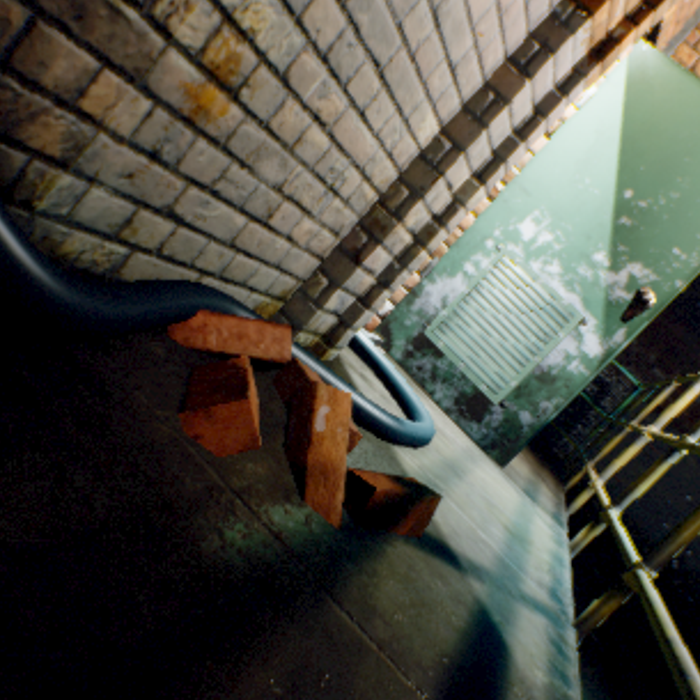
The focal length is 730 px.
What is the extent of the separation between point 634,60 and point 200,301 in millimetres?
3259

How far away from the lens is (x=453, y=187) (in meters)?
2.52

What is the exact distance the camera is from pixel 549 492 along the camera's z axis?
4761mm

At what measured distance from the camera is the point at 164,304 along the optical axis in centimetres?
141

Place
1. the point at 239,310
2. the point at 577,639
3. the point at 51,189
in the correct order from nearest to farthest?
the point at 51,189 → the point at 239,310 → the point at 577,639

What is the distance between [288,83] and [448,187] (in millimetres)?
995

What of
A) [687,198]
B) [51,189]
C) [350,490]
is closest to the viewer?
[51,189]

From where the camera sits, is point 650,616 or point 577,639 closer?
point 650,616

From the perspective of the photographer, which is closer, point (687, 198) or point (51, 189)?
point (51, 189)

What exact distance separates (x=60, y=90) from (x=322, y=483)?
800mm

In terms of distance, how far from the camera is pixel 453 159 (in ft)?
7.73

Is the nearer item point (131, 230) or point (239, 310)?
point (131, 230)

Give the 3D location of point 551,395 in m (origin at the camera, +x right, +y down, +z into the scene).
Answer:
(1.06, 0.25, 3.78)

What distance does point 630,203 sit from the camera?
150 inches

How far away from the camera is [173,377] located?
1.42m

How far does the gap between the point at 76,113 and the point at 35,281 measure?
1.41ft

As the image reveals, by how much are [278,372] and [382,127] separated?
2.40 feet

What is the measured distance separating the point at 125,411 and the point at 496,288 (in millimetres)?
3090

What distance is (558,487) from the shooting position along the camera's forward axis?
551cm

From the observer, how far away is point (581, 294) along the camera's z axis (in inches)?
150

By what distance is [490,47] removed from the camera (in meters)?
2.18

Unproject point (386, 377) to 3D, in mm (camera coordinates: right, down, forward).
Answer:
(164, 132, 3191)

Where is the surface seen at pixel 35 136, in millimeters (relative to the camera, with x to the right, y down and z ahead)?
(-489, -327, 1206)
